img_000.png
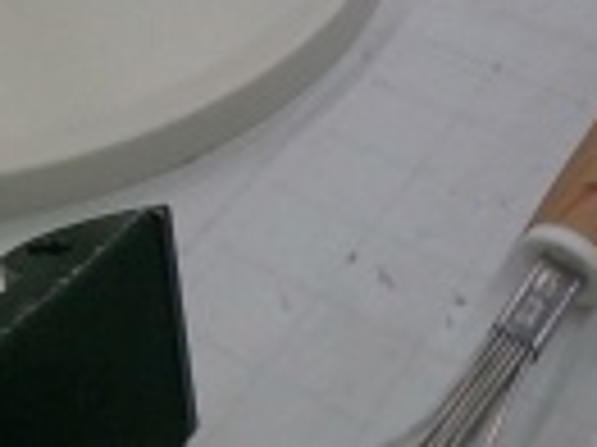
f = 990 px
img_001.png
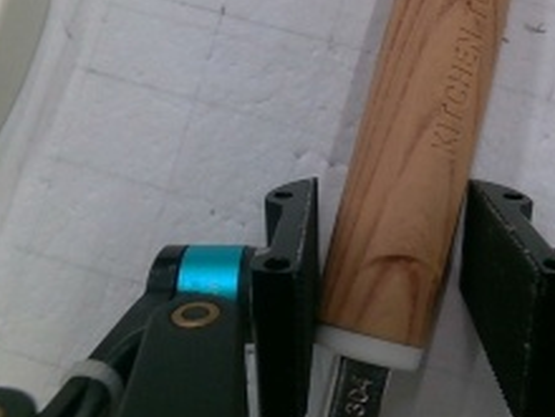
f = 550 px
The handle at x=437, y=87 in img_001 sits 3.6 in from the camera.
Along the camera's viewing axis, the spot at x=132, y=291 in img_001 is 4.4 in out.
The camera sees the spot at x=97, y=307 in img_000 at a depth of 3.4 in.
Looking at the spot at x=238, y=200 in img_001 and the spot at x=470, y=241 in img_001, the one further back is the spot at x=238, y=200 in img_001.
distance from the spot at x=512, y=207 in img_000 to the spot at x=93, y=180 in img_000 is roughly 3.5 in
